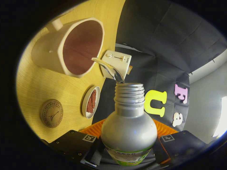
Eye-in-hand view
the bottle located at (128, 127) depth value:
6.4 cm.
lens-to-spot at (173, 81) distance:
84.2 cm.
the spot at (173, 95) distance from lens:
77.1 cm.
